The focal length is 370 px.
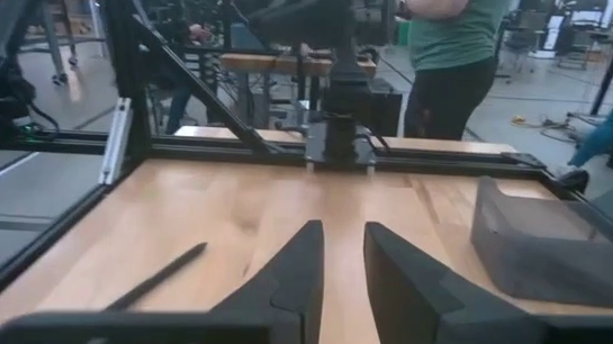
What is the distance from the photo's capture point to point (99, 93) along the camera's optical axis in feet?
12.629

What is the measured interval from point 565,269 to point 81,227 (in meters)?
0.555

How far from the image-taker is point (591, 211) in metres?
0.463

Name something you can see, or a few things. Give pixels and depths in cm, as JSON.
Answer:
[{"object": "grey tray", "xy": [561, 245], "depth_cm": 34.2}, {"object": "black pen", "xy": [155, 279], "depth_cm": 37.8}]

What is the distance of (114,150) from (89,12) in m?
5.257

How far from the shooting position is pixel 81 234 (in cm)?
45.1

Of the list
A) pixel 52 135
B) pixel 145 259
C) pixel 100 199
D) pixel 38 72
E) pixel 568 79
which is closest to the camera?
pixel 145 259

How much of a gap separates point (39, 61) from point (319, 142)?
577.9 cm

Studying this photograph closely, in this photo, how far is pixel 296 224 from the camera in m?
0.494

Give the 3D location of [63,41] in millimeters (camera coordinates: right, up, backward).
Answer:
(-3048, 1642, -4633)

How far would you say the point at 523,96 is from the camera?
15.284 feet

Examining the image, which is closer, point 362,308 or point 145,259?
point 362,308

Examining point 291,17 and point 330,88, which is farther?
point 330,88

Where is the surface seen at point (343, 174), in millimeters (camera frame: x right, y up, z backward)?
(66, -5, -647)

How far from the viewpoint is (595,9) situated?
4.872 metres

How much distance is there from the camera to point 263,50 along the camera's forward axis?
194.5 cm

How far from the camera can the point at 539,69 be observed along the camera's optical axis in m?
5.261

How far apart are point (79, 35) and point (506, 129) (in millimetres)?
5235
